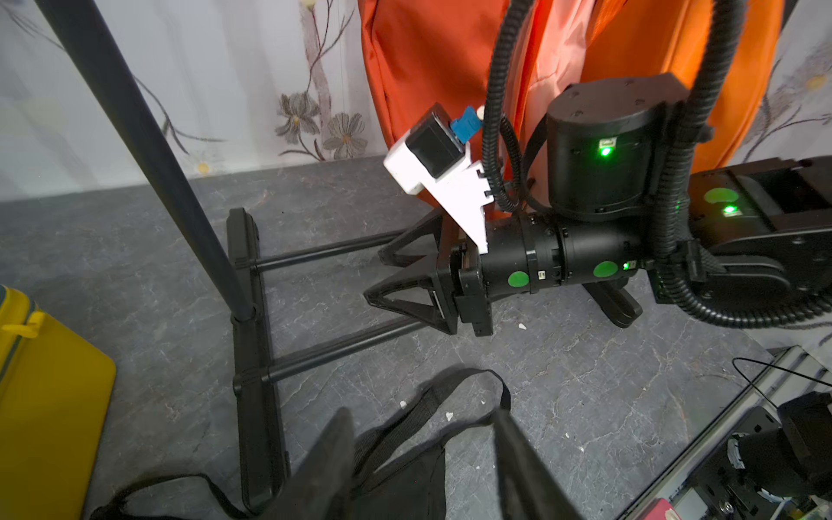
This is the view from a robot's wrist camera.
Question: How far are you from the strap seen at [377, 445]? Measure from the fingertips.
Answer: ~0.28 meters

